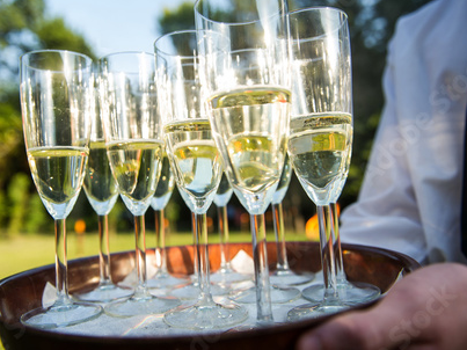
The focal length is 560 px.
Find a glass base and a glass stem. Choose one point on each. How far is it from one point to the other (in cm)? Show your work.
Glass base: pixel (206, 316), depth: about 39.0 cm
Glass stem: pixel (261, 268), depth: about 36.1 cm
Difference across the image: about 5.3 cm
Depth difference = 39.0 - 36.1 = 2.9 cm
Straight-line distance = sqrt(difference across the image^2 + depth difference^2) = sqrt(5.3^2 + 2.9^2) = 6.0 cm
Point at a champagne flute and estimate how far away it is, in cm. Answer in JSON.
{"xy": [248, 102], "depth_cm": 37.0}
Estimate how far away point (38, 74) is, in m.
0.459
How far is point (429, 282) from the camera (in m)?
0.285
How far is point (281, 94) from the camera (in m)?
0.374
